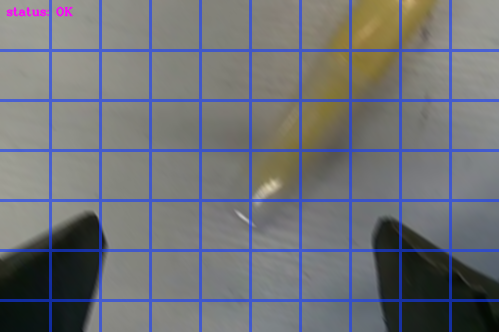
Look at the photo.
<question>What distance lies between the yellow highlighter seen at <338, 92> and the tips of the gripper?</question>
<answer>8.1 cm</answer>
